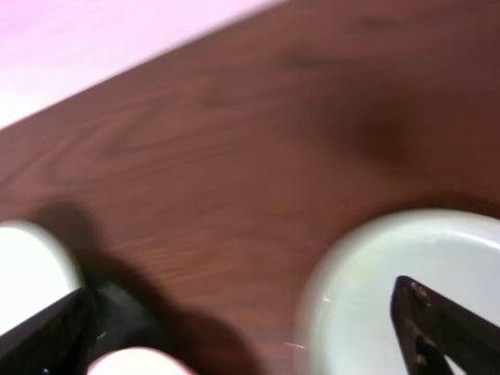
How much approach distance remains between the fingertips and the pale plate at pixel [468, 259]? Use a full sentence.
In the pointing direction, the distance still to close between the jaws and the pale plate at pixel [468, 259] is 0.12 metres.
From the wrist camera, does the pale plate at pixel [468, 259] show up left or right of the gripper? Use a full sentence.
Relative to the gripper, the pale plate at pixel [468, 259] is on the right.
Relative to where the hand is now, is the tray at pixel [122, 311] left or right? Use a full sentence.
Compared with the jaws, the tray at pixel [122, 311] is off to the left.
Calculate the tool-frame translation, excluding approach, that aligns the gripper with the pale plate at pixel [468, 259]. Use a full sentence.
The sideways and vertical offset from the gripper's axis to the pale plate at pixel [468, 259] is 0.16 metres to the right and 0.07 metres down.
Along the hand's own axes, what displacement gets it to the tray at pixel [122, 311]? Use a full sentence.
The TCP reaches the tray at pixel [122, 311] after a tool-frame translation of 0.11 metres to the left, 0.18 metres down and 0.17 metres forward.
